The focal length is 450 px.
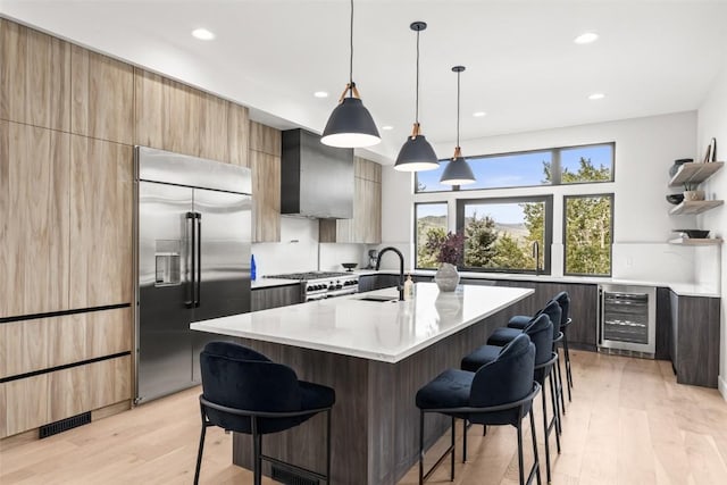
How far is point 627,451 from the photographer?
2832 mm

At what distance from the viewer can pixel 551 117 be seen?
18.8ft

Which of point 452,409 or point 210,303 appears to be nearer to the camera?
point 452,409

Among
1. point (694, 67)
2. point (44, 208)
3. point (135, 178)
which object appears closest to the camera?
point (44, 208)

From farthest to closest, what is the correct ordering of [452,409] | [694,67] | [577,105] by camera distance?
[577,105] → [694,67] → [452,409]

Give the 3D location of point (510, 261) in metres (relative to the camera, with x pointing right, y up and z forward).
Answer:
(2.20, -0.29, 6.69)

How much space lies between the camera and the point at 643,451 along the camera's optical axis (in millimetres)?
2834

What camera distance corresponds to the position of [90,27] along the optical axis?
3.19 meters

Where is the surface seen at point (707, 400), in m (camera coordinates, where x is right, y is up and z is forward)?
(2.91, -1.34, 3.79)

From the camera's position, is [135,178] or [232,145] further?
[232,145]

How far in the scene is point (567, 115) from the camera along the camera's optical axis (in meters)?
5.64

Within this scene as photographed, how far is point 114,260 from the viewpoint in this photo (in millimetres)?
3400

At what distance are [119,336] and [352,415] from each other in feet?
7.34

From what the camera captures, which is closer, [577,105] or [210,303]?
[210,303]

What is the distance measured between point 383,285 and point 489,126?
2.82 m

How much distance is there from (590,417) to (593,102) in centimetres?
355

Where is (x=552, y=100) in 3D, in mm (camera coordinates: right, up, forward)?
(2151, 1615, 5086)

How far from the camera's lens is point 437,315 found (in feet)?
8.77

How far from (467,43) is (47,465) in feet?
13.5

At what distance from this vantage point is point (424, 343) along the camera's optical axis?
6.44 ft

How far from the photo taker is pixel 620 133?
5809 mm

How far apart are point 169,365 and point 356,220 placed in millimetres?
3786

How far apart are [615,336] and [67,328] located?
5.52m
